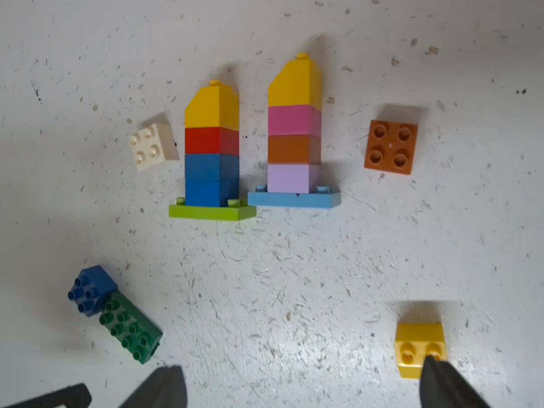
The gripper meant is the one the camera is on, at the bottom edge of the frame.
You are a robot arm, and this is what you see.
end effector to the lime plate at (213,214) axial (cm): 16.4
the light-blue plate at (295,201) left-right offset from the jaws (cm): 0.2 left
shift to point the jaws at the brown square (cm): 6.3 right and 1.2 up
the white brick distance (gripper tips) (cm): 24.8
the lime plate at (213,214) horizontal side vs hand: left
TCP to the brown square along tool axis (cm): 15.8
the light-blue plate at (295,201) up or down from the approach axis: down
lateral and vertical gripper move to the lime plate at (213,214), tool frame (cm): 6.6 left and 4.1 down
